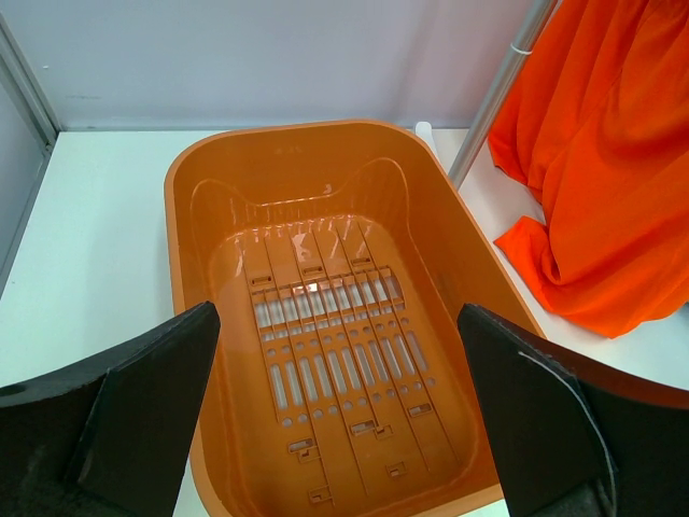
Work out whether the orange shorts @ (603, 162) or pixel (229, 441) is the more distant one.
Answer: the orange shorts @ (603, 162)
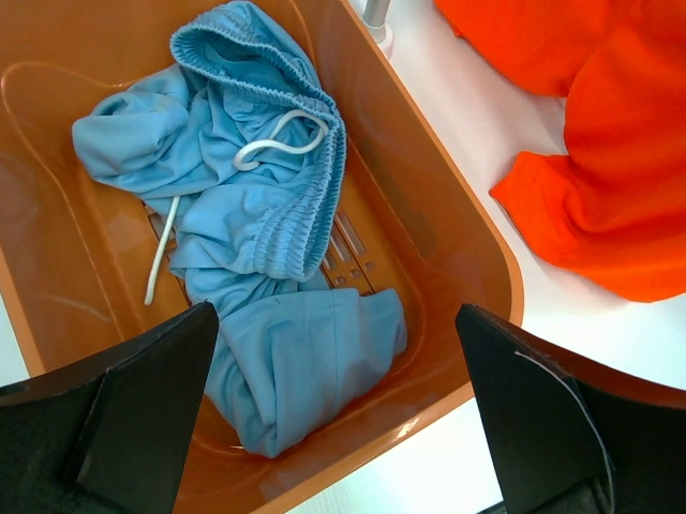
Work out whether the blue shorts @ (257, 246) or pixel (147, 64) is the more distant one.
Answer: pixel (147, 64)
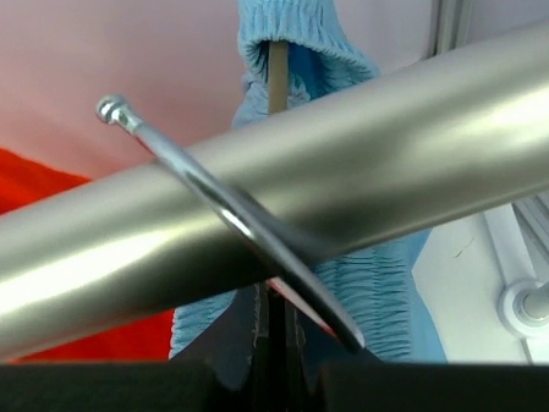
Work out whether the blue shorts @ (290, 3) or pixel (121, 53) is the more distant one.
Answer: pixel (121, 53)
